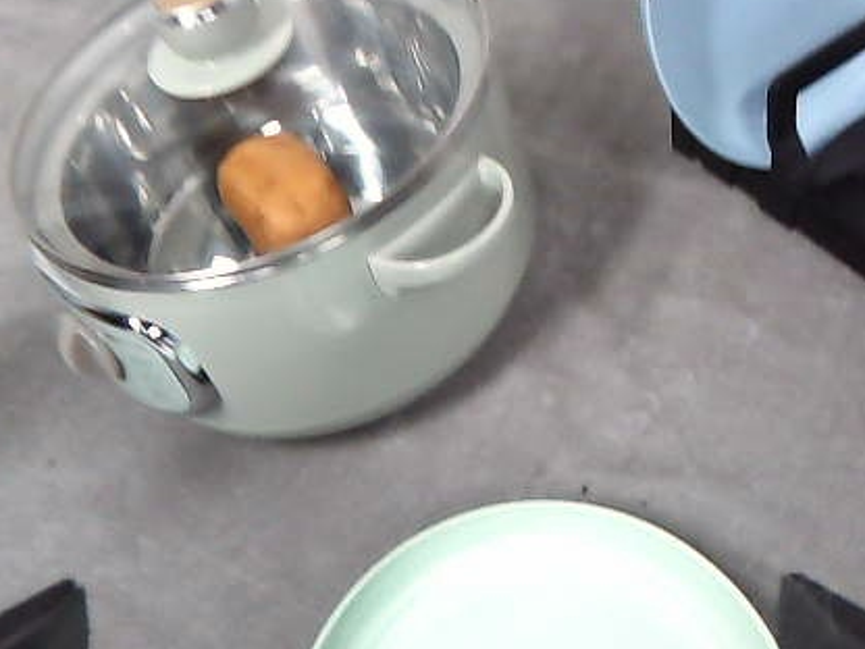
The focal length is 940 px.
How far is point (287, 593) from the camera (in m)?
0.448
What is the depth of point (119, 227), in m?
0.497
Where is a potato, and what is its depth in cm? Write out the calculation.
Pixel: (281, 192)
Opposite edges: (230, 211), (325, 164)
Span in the image = sqrt((325 - 230)**2 + (211 - 164)**2) = 106 px
Real span ~ 5.6 cm
Depth = focal length * real span / span in the image = 940 * 5.6 / 106 = 49.7 cm
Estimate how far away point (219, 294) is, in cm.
38.9
